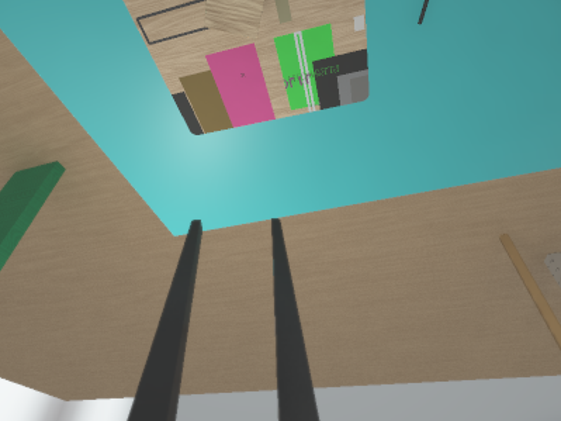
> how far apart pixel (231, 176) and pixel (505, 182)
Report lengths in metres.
The distance from pixel (231, 176) to pixel (505, 182) is 1.55 m.
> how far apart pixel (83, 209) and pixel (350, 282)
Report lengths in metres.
The distance from pixel (83, 209) to pixel (350, 282) is 1.69 m.
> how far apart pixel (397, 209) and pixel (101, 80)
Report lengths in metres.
The distance from pixel (397, 209) to pixel (101, 80) is 1.58 m.
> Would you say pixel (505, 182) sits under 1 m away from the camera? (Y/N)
N
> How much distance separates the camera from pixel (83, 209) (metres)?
The estimated depth of pixel (83, 209) from the camera is 1.76 m.
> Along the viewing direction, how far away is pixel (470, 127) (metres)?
The distance from the camera to pixel (470, 127) is 0.48 m.
